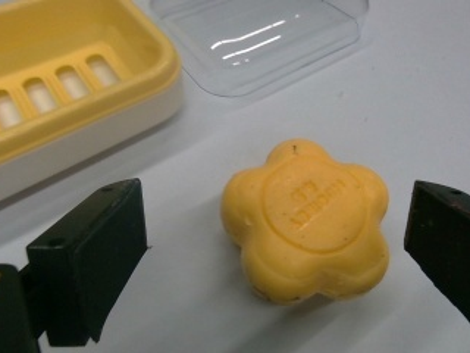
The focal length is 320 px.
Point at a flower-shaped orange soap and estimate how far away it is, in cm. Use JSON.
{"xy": [309, 221], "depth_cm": 10.8}
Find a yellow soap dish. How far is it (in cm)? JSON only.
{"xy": [44, 88], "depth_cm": 17.2}
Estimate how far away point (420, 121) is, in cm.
18.3
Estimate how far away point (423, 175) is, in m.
0.16
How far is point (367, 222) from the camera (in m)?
0.11
